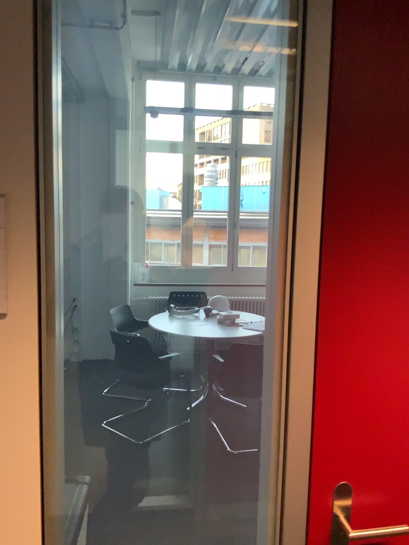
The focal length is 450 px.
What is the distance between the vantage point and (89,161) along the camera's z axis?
2.27 metres

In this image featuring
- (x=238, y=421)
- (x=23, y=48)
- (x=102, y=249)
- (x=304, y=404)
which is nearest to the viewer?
(x=23, y=48)

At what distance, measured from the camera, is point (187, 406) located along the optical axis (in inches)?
157

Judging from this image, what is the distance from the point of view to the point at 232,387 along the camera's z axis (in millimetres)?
3535

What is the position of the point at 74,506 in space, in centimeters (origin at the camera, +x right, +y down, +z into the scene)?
(-74, 138, 259)

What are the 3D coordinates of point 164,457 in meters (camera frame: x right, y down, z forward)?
(-0.28, 1.34, 3.17)

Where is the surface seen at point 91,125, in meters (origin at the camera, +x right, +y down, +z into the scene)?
(-0.56, -0.71, 2.27)

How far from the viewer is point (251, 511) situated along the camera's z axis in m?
2.58

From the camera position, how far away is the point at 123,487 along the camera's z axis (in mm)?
2791

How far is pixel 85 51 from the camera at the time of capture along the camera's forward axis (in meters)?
3.47

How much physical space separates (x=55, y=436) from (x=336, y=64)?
2.90ft

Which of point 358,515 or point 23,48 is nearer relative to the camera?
point 23,48

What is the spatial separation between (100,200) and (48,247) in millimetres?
1482

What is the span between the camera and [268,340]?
3.02ft

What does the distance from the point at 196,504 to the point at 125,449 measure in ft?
2.63

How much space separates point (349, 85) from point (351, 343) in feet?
1.65

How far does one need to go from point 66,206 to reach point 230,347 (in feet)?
5.26

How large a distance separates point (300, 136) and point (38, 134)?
0.48 meters

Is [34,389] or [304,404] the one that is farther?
[304,404]

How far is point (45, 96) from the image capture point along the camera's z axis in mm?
793

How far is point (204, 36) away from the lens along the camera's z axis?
13.6ft

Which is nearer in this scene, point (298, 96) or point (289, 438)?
point (298, 96)

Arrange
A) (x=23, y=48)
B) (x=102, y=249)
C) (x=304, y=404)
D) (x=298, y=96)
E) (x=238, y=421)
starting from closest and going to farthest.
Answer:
(x=23, y=48) → (x=298, y=96) → (x=304, y=404) → (x=102, y=249) → (x=238, y=421)
